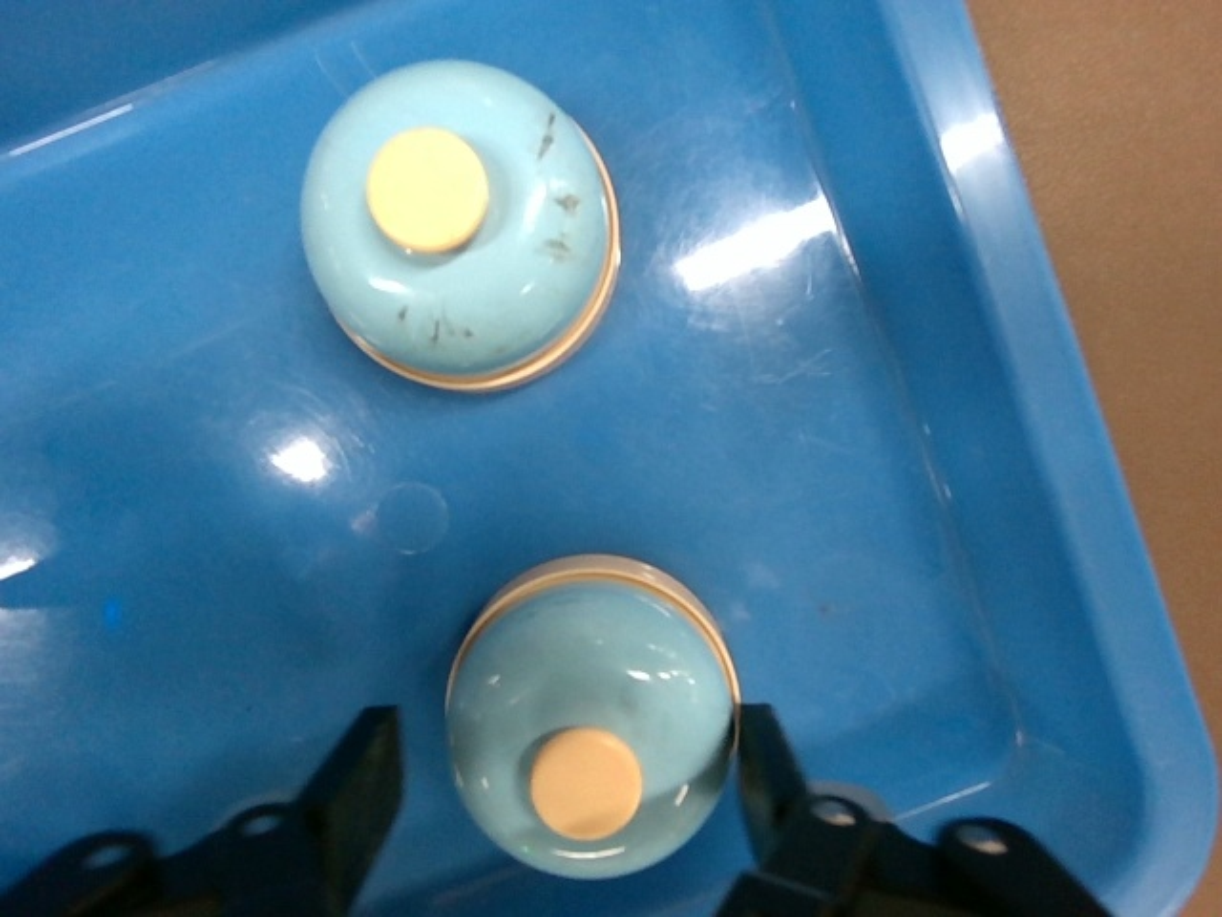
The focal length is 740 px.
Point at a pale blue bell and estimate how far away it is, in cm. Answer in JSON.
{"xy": [594, 717], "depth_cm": 13.1}
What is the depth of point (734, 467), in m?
0.17
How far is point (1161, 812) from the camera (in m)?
0.14
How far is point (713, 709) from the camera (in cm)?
13.7
